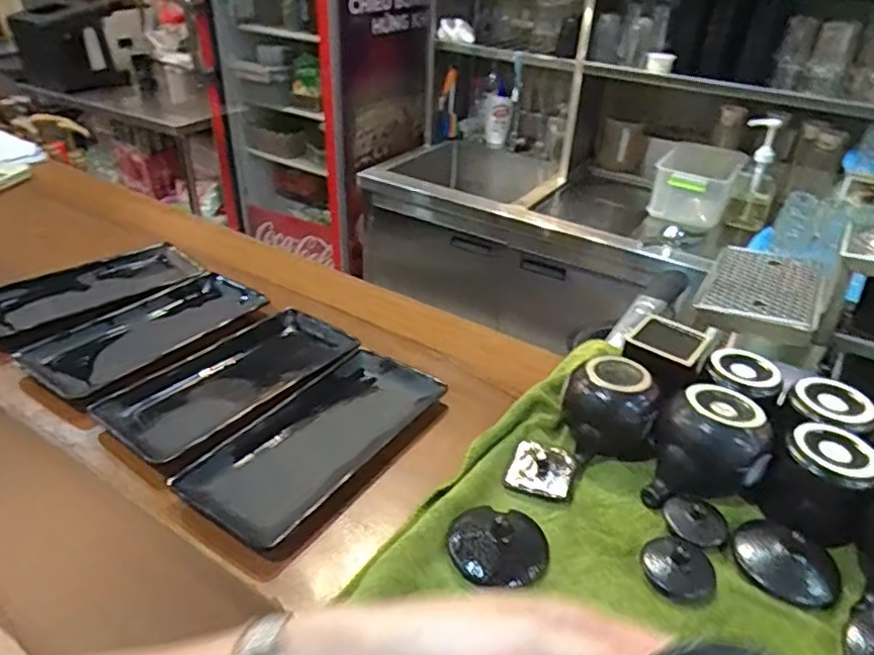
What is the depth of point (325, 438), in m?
0.47
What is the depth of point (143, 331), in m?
0.57
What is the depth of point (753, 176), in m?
1.64
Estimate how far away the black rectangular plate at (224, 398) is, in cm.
53.3
